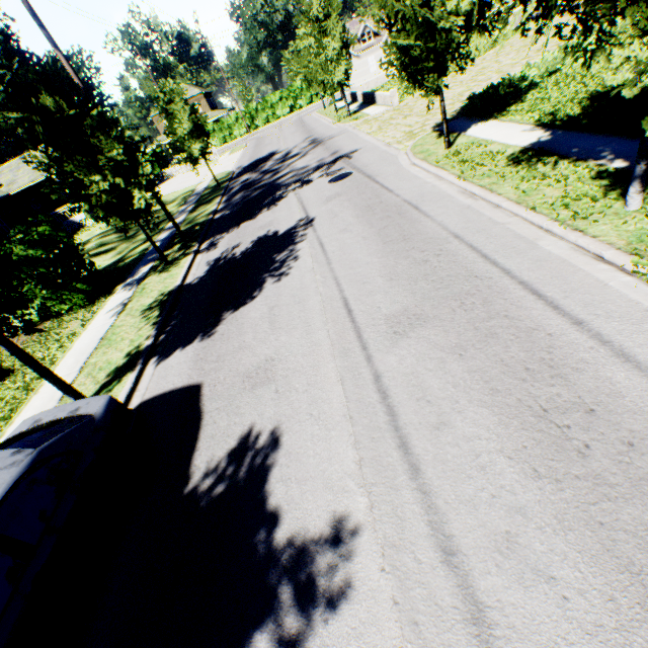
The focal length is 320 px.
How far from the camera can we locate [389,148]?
14.2 m

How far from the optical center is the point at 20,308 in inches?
233

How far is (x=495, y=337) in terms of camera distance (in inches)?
179

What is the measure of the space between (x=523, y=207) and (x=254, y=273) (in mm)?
6668

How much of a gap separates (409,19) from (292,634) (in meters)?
12.7

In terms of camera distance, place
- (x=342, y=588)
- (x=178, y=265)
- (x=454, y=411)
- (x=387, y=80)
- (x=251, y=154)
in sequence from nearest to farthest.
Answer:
(x=342, y=588) < (x=454, y=411) < (x=178, y=265) < (x=251, y=154) < (x=387, y=80)

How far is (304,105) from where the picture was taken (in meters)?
49.8

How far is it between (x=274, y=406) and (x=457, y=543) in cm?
298

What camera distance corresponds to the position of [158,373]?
7086mm

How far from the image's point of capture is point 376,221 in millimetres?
8961

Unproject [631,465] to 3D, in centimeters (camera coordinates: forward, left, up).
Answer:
(294, -279, -128)

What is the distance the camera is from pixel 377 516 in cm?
337

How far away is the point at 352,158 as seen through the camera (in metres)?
15.2

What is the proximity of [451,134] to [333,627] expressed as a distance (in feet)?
47.2

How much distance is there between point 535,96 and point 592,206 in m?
8.79

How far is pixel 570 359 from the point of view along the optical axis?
3.91 metres

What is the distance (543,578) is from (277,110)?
5962 cm

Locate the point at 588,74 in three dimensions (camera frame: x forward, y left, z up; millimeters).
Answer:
(10750, -8785, 8281)

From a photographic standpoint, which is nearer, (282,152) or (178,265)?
(178,265)

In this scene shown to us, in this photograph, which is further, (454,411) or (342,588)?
(454,411)

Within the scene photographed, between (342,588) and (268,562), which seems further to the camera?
(268,562)

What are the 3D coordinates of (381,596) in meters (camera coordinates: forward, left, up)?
(2.87, -0.51, -2.42)

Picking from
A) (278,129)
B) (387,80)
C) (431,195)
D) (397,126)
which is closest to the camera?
(431,195)
